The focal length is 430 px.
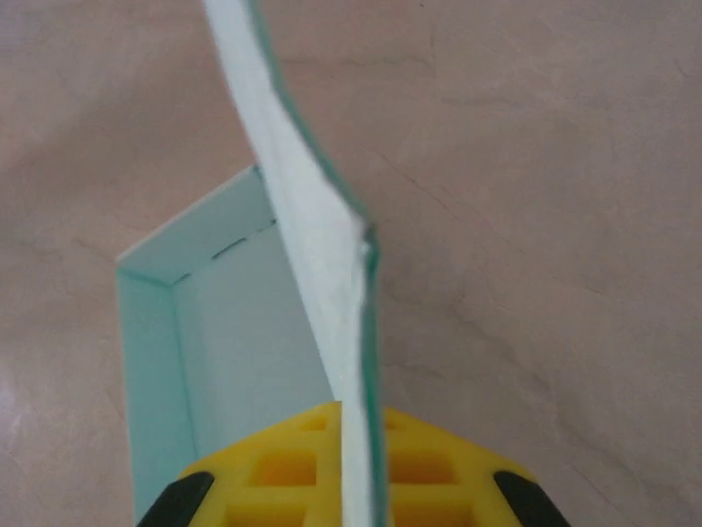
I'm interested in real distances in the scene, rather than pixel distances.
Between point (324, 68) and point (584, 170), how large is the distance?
169mm

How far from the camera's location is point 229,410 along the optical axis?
0.745ft

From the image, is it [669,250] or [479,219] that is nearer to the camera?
[669,250]

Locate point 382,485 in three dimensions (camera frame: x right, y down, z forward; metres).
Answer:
(0.005, 0.032, 0.061)

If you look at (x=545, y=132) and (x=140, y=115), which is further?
(x=140, y=115)

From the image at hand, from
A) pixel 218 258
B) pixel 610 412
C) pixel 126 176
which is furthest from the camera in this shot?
pixel 126 176

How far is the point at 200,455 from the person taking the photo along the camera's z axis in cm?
22.8

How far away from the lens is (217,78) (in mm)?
316

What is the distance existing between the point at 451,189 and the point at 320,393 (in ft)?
0.395

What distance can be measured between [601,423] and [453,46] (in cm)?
20.3

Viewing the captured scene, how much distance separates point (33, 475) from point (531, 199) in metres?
0.346

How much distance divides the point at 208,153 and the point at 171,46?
124mm

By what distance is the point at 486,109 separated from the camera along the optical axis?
8.76 inches

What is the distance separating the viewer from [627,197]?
185 mm

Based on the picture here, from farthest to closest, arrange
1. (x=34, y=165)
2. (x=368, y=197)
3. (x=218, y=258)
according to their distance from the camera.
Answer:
1. (x=34, y=165)
2. (x=218, y=258)
3. (x=368, y=197)

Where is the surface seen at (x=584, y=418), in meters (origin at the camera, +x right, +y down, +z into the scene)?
(0.094, 0.061, 0.169)

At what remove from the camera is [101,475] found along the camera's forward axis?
0.258 m

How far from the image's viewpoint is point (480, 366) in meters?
0.190

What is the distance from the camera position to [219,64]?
31.9 centimetres

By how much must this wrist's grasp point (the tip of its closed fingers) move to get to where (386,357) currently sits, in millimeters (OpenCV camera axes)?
(18, 9, 115)

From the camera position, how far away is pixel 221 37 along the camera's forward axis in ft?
1.052

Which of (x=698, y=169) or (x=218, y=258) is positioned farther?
(x=218, y=258)

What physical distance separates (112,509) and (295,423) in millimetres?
237

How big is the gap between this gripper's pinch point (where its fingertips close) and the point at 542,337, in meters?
0.123

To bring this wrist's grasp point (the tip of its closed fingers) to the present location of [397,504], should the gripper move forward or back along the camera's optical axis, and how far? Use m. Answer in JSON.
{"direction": "back", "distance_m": 0.034}

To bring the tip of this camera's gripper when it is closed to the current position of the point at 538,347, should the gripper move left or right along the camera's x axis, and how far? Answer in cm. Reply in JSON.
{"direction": "right", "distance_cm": 8.0}

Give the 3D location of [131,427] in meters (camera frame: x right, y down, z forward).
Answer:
(-0.107, 0.081, 0.214)
